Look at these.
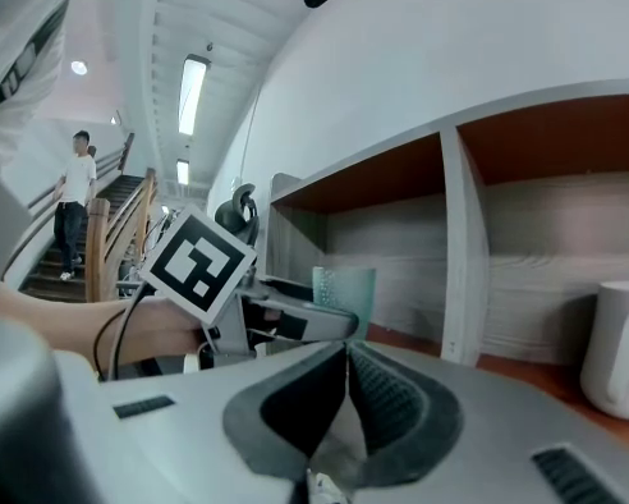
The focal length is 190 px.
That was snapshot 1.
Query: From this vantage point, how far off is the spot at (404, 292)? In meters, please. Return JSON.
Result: {"value_m": 0.252}
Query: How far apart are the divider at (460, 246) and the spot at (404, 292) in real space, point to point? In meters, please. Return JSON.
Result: {"value_m": 0.178}
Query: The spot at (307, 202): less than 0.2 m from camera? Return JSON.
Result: {"value": false}
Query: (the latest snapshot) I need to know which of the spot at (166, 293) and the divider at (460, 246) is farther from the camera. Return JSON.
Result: {"value": "spot at (166, 293)"}
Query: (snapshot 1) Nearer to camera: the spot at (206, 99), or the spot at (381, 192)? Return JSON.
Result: {"value": "spot at (381, 192)"}
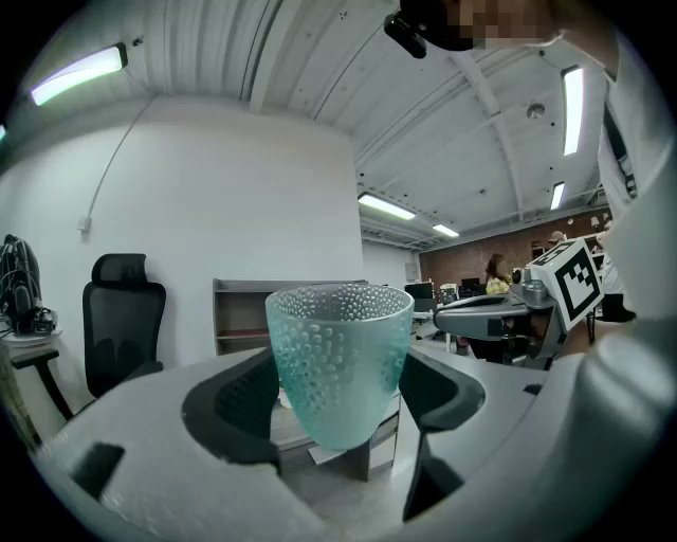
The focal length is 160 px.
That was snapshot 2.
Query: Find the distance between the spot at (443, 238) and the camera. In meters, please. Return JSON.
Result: {"value_m": 4.377}
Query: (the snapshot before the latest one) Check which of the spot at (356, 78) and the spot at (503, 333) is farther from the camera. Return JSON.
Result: {"value": "spot at (356, 78)"}
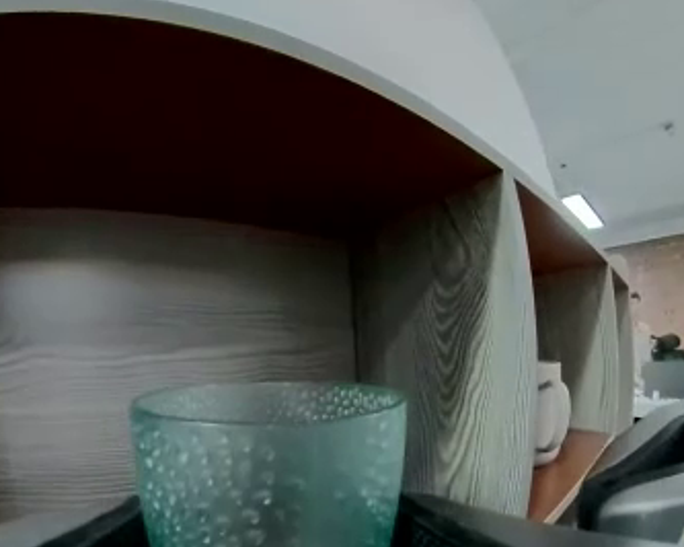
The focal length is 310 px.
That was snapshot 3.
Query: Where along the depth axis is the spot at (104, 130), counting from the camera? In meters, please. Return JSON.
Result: {"value_m": 0.099}
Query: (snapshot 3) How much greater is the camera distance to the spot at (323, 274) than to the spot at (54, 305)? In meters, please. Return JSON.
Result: {"value_m": 0.119}
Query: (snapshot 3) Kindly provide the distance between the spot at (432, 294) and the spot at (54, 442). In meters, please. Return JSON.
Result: {"value_m": 0.237}
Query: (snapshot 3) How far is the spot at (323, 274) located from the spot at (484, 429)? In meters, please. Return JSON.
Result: {"value_m": 0.151}
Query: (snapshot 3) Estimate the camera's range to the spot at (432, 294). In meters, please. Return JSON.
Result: {"value_m": 0.196}
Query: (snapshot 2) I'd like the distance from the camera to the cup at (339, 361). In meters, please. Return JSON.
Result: {"value_m": 0.052}
